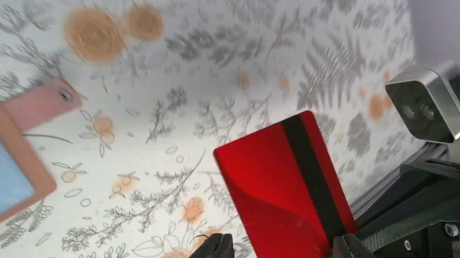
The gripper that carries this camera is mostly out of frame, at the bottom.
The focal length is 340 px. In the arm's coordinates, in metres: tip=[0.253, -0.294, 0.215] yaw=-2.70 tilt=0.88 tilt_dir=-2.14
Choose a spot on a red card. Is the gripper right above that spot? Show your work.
Red card: at (275, 164)
Going straight down, the gripper lands at: (82, 177)
Gap right in the picture: about 0.046 m
Gap up in the picture: about 0.017 m
Picture right, in the arm's axes = (cos(yaw), sin(yaw)) = (cos(-2.70), sin(-2.70)) = (-0.904, -0.427)
Picture up, in the arm's axes = (-sin(yaw), cos(yaw)) = (0.427, -0.904)
Move = gap right * picture right + gap up * picture up = 0.046 * (-0.904, -0.427) + 0.017 * (0.427, -0.904) = (-0.034, -0.035) m
Goal = tip + move = (0.253, -0.294) + (-0.034, -0.035) = (0.219, -0.329) m
Length of the move = sqrt((-0.034)^2 + (-0.035)^2) = 0.049 m
Lined up (within 0.02 m)? 0.049 >= 0.02, so no
